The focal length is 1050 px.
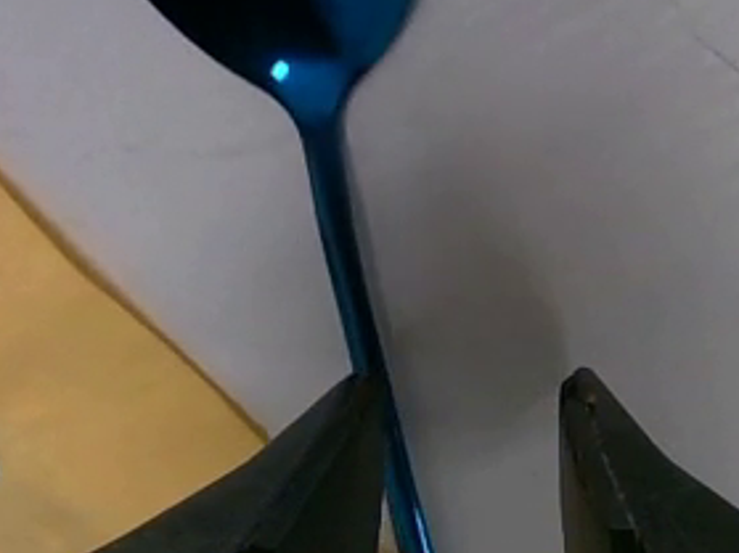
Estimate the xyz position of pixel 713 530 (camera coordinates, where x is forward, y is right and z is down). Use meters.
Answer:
(0.086, 0.029, 0.022)

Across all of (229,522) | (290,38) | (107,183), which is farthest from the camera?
(107,183)

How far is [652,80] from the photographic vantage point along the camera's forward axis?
0.132 metres

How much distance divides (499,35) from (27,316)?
0.278ft

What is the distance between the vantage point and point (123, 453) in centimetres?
17.7

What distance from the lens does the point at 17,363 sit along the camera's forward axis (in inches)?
6.78

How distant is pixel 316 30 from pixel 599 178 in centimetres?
4.2

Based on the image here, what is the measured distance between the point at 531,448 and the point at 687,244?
0.042m

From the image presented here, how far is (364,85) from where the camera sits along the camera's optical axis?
140mm

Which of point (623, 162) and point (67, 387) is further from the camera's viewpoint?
point (67, 387)

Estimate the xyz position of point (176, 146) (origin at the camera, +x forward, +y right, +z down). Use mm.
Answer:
(150, -26, -18)

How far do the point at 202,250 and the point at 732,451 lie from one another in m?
0.085

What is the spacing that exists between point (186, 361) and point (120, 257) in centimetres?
1.9

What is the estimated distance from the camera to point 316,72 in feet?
0.440

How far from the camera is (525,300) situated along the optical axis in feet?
0.493

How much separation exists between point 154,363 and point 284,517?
78 mm

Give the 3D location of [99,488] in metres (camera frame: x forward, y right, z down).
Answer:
(0.182, -0.044, 0.035)

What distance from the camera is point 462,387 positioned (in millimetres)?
159

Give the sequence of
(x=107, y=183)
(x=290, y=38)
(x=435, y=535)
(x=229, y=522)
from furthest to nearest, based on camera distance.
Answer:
(x=435, y=535) → (x=107, y=183) → (x=290, y=38) → (x=229, y=522)

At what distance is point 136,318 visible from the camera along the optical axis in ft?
0.539

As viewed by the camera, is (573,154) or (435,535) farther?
(435,535)

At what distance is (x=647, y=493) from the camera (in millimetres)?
95
